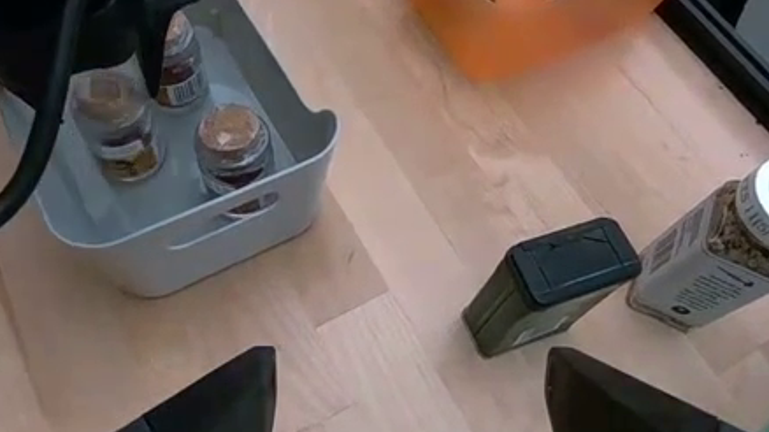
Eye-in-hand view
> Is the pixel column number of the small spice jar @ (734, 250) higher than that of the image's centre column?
yes
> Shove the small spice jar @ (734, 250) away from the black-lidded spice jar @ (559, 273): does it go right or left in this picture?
right
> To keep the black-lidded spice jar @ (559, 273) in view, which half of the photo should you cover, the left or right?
left
